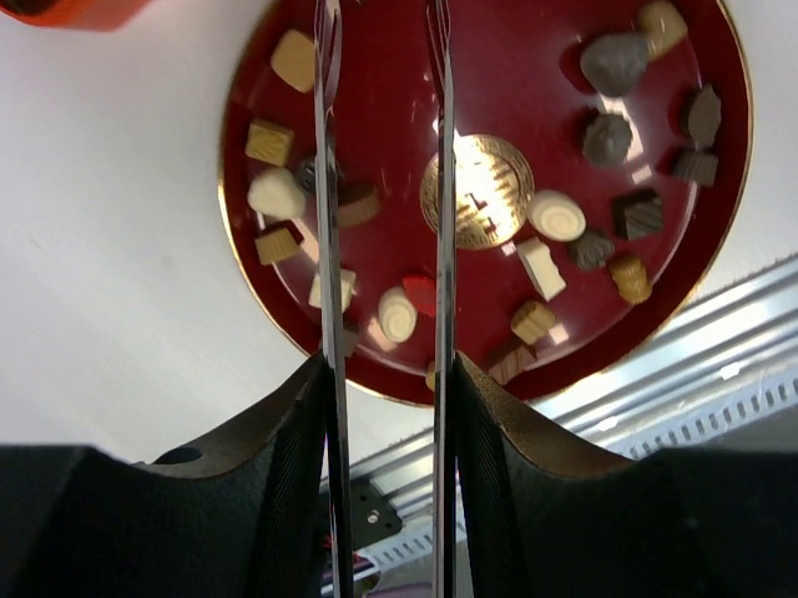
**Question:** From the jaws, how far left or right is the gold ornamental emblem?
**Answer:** right: 2.4 inches

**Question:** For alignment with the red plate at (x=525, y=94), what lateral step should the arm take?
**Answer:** right: 3.0 inches

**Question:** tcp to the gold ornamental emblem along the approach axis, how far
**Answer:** 6.6 inches

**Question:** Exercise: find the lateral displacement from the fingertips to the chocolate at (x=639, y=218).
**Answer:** right: 5.9 inches

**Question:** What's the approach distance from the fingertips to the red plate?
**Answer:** 7.3 inches

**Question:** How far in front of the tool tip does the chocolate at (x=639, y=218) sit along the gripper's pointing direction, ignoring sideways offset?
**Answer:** 5.7 inches

